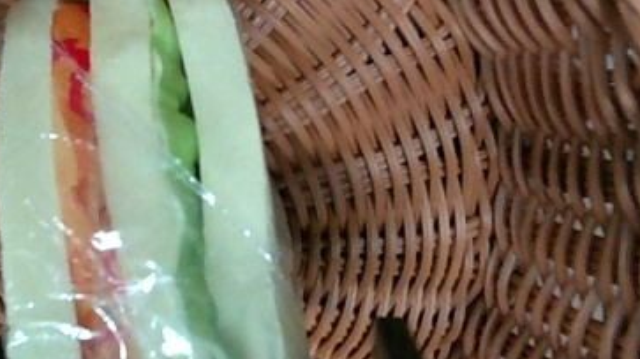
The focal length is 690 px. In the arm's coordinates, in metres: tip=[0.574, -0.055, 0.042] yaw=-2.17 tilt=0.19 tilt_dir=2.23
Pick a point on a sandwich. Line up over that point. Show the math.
Sandwich: pixel (138, 271)
Spot straight below the gripper: (226, 276)
Error right in the picture ≈ -0.008 m
Error up in the picture ≈ 0.040 m
Picture right, in the arm's axes = (cos(yaw), sin(yaw)) = (cos(-2.17), sin(-2.17)) = (-0.564, -0.826)
Picture up, in the arm's axes = (-sin(yaw), cos(yaw)) = (0.826, -0.564)
Move = error right × picture right + error up × picture up = -0.008 × (-0.564, -0.826) + 0.040 × (0.826, -0.564) = (0.038, -0.016) m
Target = tip + move = (0.574, -0.055) + (0.038, -0.016) = (0.612, -0.071) m
Length of the move = √(0.038² + (-0.016)²) = 0.041 m
Already lined up (within 0.02 m)? 0.041 ≥ 0.02, so no
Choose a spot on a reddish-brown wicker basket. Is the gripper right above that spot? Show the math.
Reddish-brown wicker basket: pixel (489, 41)
Spot straight below the gripper: (226, 276)
Error right in the picture ≈ 0.063 m
Error up in the picture ≈ 0.069 m
Picture right, in the arm's axes = (cos(yaw), sin(yaw)) = (cos(-2.17), sin(-2.17)) = (-0.564, -0.826)
Picture up, in the arm's axes = (-sin(yaw), cos(yaw)) = (0.826, -0.564)
Move = error right × picture right + error up × picture up = 0.063 × (-0.564, -0.826) + 0.069 × (0.826, -0.564) = (0.021, -0.091) m
Target = tip + move = (0.574, -0.055) + (0.021, -0.091) = (0.595, -0.146) m
Length of the move = √(0.021² + (-0.091)²) = 0.093 m
Lined up (within 0.02 m)? 0.093 ≥ 0.02, so no
